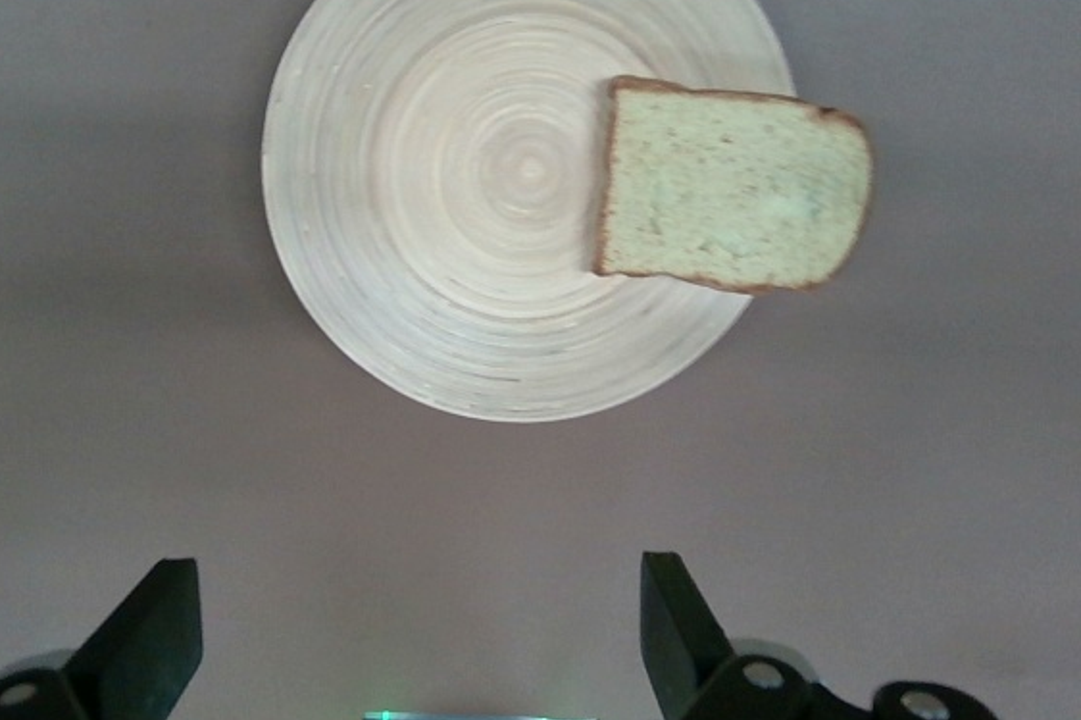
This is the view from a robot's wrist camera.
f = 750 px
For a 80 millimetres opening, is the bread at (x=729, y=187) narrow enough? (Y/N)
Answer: N
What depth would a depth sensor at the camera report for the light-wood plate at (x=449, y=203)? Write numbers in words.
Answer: Four hundred fifty-six millimetres
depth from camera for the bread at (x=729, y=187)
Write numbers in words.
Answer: Four hundred fifteen millimetres
